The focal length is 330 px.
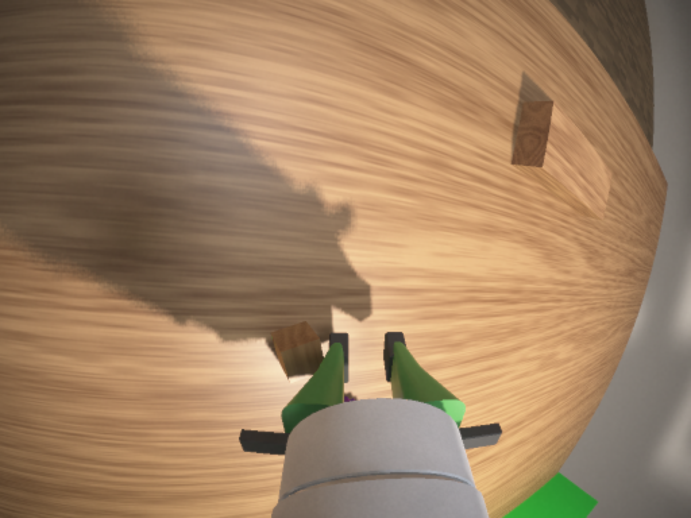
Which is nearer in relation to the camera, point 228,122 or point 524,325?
point 228,122

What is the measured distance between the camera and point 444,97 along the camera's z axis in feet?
0.56

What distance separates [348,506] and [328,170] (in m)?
0.14

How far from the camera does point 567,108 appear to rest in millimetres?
229

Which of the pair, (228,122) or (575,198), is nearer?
(228,122)

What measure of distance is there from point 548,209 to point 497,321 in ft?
0.35

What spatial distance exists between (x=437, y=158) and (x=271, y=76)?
0.337ft

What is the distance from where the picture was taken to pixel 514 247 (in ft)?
0.77

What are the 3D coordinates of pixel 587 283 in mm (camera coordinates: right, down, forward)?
(306, 32, 333)

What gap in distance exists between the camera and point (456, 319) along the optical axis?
0.22m

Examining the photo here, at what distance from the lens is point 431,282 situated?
201mm

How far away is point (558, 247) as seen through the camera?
26.9 centimetres

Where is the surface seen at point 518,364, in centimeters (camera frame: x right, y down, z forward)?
(18.0, 11.0, 29.4)

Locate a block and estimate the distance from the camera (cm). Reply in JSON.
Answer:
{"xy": [297, 351], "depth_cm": 14.8}

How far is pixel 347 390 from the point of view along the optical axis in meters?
0.20

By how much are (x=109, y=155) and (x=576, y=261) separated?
1.330ft

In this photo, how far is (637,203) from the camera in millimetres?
386

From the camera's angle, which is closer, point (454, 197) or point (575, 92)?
point (454, 197)
